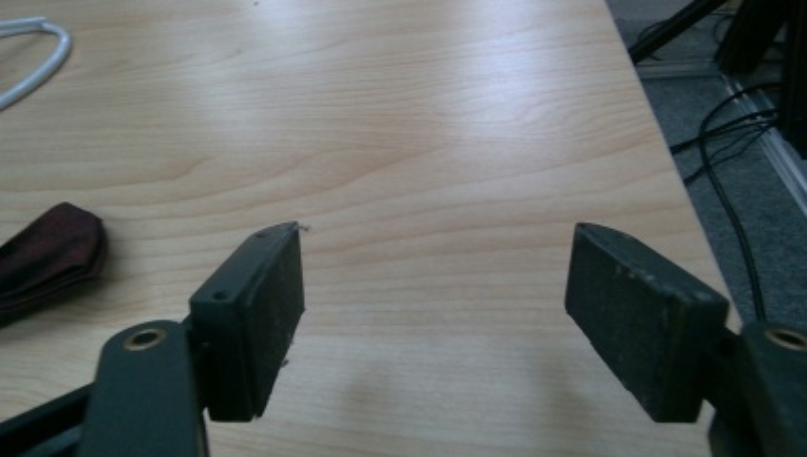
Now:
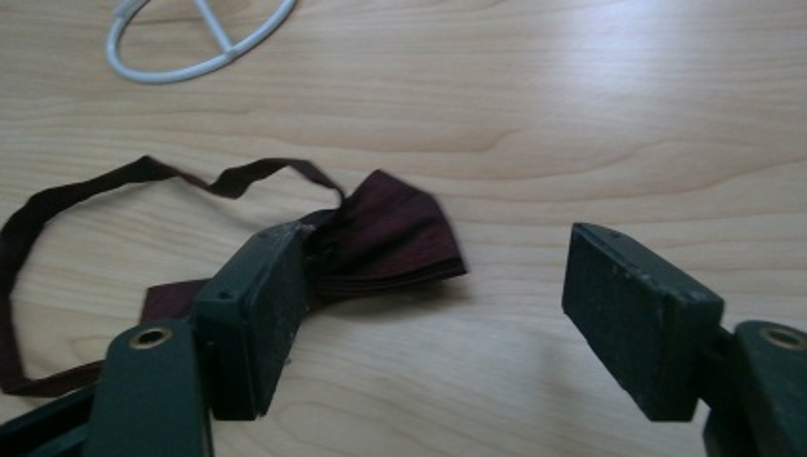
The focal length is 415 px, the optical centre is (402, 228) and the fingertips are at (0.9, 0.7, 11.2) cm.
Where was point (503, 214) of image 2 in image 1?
[176, 228]
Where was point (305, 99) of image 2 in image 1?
[35, 151]
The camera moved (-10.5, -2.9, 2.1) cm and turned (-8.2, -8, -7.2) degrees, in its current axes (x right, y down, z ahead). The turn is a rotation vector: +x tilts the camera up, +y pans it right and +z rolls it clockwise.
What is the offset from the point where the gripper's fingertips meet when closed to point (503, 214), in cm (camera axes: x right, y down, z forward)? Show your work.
In image 1: (176, 228)
Lens distortion: small
With the camera's turn undone = (176, 228) rotated by (8.2, 8, 7.2) degrees = (249, 147)
Parallax in x = 249 − 503 = -254 px
Pixels from centre = 249 − 402 = -153 px
Depth = (focal length × move right − pixels from centre × move ahead) ÷ parallax = (415 × (-10.5) − (-153) × 2.1) ÷ (-254) = (-4357.5 − (-321.3)) ÷ (-254) = -4036.2 ÷ (-254) = 15.9 cm
Right of the camera = (x − centre x) × depth ÷ focal length = (503 − 402) × 15.9 ÷ 415 = 3.9 cm
Down from the camera = (y − centre y) × depth ÷ focal length = (214 − 228) × 15.9 ÷ 415 = -0.5 cm
From the fingertips = (right, down, depth) − fingertips = (3.9, -0.5, 15.9) − (0.9, 0.7, 11.2) = (3.0, -1.2, 4.7) cm
Is that point where the fingertips would close? no
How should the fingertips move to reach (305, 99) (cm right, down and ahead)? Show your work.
In image 1: (35, 151)
Lens distortion: small
With the camera's turn undone = (35, 151) rotated by (8.2, 8, 7.2) degrees = (130, 59)
Parallax in x = 130 − 305 = -175 px
Pixels from centre = 130 − 402 = -272 px
Depth = (focal length × move right − pixels from centre × move ahead) ÷ parallax = (415 × (-10.5) − (-272) × 2.1) ÷ (-175) = (-4357.5 − (-571.2)) ÷ (-175) = -3786.3 ÷ (-175) = 21.6 cm
Right of the camera = (x − centre x) × depth ÷ focal length = (305 − 402) × 21.6 ÷ 415 = -5.0 cm
Down from the camera = (y − centre y) × depth ÷ focal length = (99 − 228) × 21.6 ÷ 415 = -6.7 cm
From the fingertips = (right, down, depth) − fingertips = (-5.0, -6.7, 21.6) − (0.9, 0.7, 11.2) = (-5.9, -7.4, 10.4) cm
Is that point where the fingertips would close? no
